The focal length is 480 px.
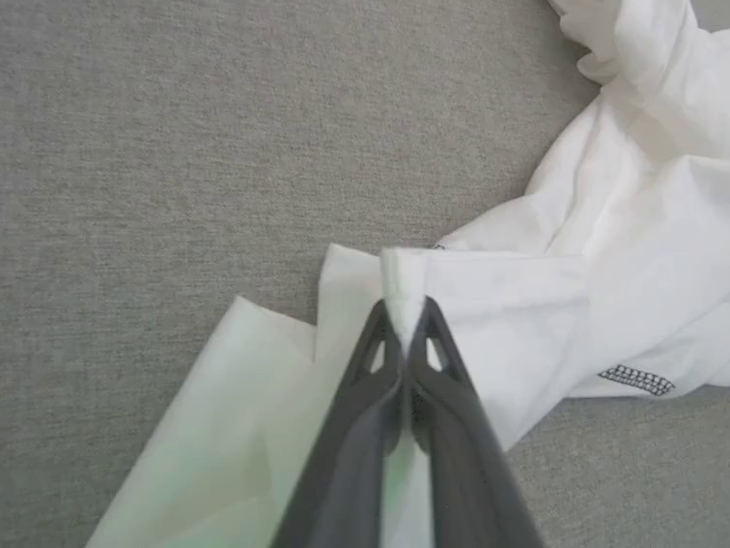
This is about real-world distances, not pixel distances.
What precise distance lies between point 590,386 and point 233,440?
12.7 centimetres

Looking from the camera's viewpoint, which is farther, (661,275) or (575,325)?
(661,275)

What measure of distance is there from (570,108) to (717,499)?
195 millimetres

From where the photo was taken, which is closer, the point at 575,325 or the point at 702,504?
the point at 575,325

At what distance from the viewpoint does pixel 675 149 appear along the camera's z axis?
0.721 feet

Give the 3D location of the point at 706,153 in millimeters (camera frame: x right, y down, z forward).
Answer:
(164, -58, 215)

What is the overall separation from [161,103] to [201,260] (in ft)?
0.18

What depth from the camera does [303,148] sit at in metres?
0.17

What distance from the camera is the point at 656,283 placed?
18.4 centimetres

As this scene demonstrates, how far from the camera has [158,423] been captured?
0.415 feet

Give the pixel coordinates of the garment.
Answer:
(675, 208)

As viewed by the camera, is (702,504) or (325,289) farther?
(702,504)

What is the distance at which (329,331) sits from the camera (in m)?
0.14

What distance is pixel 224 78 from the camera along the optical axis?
165mm

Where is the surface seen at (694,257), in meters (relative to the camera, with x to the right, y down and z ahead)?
(0.143, -0.007, 0.195)

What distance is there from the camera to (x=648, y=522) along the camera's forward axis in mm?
181

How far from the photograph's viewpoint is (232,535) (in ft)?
0.41
